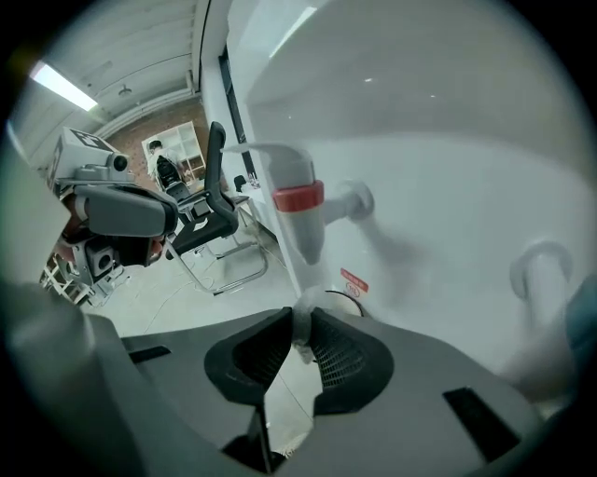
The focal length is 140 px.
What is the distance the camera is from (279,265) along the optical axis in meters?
1.046

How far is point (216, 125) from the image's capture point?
52.7cm

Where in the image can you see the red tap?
(299, 199)

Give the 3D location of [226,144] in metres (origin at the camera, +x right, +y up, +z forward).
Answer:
(-1.102, 1.391, 1.704)

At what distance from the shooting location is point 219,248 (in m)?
1.411

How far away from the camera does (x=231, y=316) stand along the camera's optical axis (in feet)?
2.446

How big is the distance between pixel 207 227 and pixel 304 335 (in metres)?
0.896

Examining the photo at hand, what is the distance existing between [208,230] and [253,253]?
56.4 centimetres

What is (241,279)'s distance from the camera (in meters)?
0.944

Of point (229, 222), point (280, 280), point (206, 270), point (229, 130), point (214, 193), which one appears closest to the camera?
point (214, 193)

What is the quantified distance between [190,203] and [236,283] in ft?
2.008

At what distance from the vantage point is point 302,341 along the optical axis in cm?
9.6

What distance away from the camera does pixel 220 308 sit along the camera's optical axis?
0.797 metres

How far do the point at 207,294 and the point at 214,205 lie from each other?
27.15 inches

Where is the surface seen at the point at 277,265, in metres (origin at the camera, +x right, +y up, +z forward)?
(-0.176, -0.204, 1.039)

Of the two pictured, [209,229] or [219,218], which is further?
[219,218]

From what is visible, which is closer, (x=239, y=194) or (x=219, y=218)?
(x=219, y=218)

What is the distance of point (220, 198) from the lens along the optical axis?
790 millimetres
